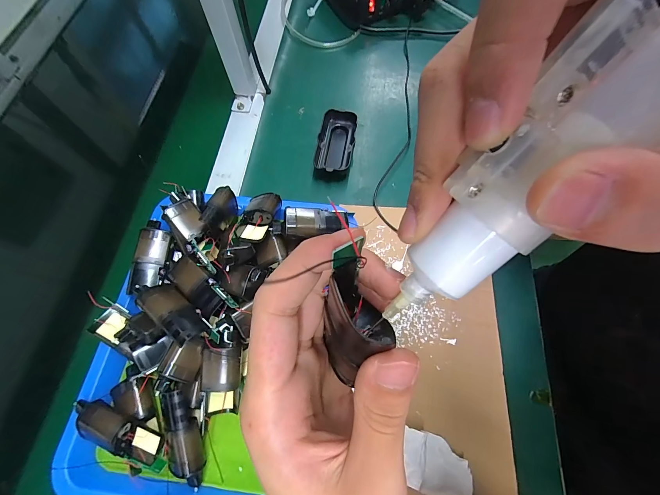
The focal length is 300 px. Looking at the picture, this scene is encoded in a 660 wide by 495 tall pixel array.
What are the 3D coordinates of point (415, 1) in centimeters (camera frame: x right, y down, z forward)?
(15.9, -45.6, 55.5)

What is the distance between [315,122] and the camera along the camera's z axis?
0.479 m

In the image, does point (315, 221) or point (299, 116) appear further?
point (299, 116)

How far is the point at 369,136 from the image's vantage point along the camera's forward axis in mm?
467

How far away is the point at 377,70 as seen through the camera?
523 millimetres

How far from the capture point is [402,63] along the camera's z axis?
53.3 cm

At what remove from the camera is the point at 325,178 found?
0.440m

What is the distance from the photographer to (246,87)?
48.7 centimetres

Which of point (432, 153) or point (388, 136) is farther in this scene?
point (388, 136)

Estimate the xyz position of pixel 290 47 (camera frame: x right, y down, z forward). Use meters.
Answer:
(-0.073, -0.370, 0.552)

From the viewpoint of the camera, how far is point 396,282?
114mm

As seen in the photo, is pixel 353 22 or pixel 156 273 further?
pixel 353 22

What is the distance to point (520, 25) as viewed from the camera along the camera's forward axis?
61 millimetres

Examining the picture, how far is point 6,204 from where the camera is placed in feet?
2.166

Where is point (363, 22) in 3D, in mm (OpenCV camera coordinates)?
(63, -429, 570)

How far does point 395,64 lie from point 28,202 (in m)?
0.855

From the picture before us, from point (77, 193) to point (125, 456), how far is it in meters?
0.717

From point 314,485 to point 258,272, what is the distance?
23.4 cm

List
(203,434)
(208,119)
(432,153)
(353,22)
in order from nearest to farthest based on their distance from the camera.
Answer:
(432,153) → (203,434) → (208,119) → (353,22)

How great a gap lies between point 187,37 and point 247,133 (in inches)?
5.76

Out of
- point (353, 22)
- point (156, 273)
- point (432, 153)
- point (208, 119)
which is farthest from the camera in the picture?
point (353, 22)

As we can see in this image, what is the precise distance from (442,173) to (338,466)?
0.112 meters

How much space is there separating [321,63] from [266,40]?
195 mm
